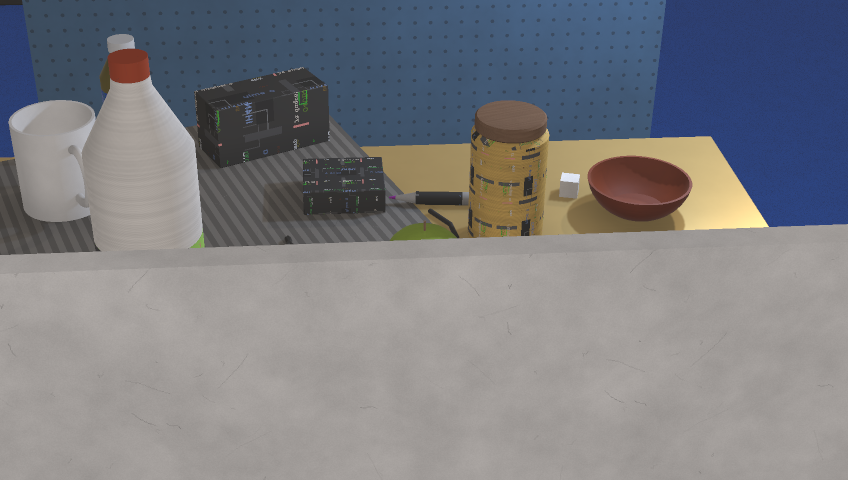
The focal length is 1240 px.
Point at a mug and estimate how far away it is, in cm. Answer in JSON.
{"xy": [52, 158], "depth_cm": 130.3}
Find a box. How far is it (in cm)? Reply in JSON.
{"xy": [262, 116], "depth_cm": 144.9}
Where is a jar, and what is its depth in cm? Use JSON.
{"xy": [507, 170], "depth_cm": 124.1}
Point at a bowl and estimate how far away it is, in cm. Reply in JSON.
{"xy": [639, 187], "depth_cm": 140.7}
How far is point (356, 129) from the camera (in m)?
1.813
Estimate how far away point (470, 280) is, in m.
0.717
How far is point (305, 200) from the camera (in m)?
1.352
